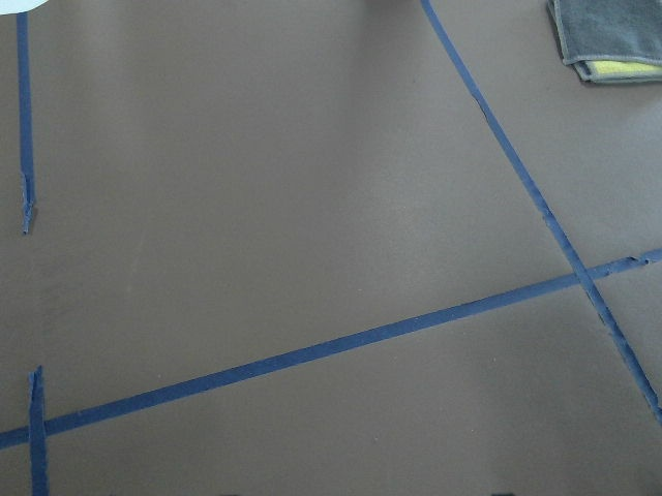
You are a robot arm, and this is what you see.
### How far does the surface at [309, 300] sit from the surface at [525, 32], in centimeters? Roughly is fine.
37 centimeters.

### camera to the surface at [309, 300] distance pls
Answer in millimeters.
352 millimeters.

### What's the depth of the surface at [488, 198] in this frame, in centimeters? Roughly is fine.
40 centimeters.

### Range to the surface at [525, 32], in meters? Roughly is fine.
0.50 meters.

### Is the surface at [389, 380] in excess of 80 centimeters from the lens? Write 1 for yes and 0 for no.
0

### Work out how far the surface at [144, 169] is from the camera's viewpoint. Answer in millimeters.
392 millimeters.

